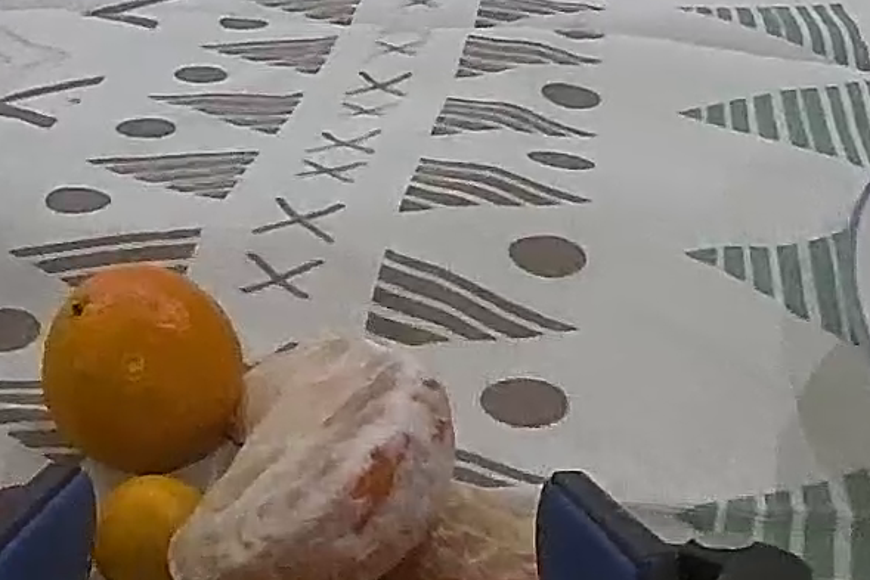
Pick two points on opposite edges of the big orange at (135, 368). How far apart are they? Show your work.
Actual size ~ 4.0 cm
Edges: (42, 368), (242, 368)
Apparent size = 242 - 42 = 200 px
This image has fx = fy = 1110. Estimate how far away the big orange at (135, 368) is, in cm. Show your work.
Depth = focal length * actual size / apparent size = 1110 * 4.0 / 200 = 22.2 cm
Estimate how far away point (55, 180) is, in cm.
31.2
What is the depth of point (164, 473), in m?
0.210
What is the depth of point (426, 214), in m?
0.282
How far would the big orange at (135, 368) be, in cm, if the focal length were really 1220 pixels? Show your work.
Depth = focal length * actual size / apparent size = 1220 * 4.0 / 200 = 24.4 cm
